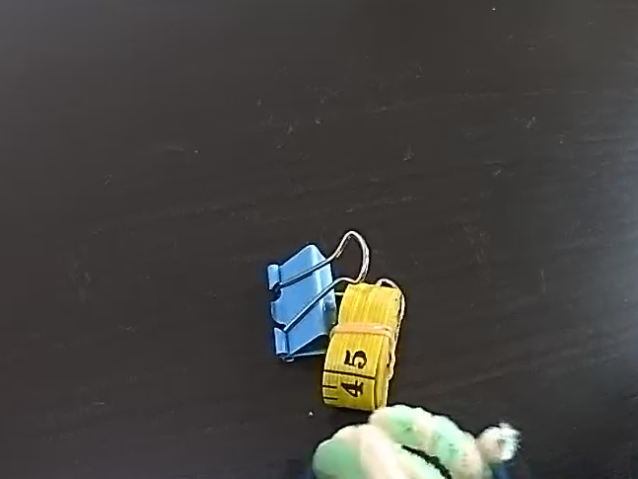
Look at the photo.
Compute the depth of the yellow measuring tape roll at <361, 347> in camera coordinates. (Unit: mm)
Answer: 130 mm
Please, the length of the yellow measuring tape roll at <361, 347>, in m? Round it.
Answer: 0.03 m
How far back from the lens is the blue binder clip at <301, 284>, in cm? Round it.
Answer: 15 cm
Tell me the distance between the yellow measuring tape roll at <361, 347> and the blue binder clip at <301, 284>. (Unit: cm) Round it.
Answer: 3 cm
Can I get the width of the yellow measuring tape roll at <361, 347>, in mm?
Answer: 15 mm
